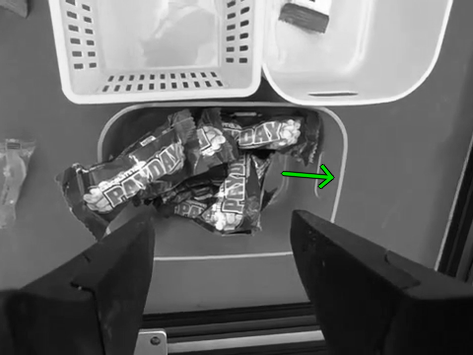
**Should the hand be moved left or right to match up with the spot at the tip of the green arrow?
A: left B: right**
B

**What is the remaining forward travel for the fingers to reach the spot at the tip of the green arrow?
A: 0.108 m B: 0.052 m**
A

